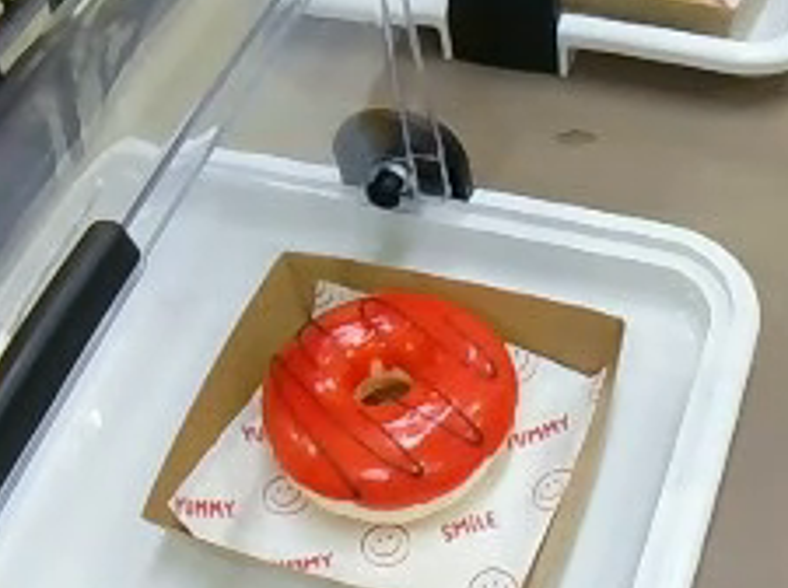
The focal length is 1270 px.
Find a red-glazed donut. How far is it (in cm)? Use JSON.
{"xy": [390, 400], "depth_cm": 45.4}
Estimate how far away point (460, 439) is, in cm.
44.5
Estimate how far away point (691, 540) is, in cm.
42.0
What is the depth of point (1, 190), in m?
0.348
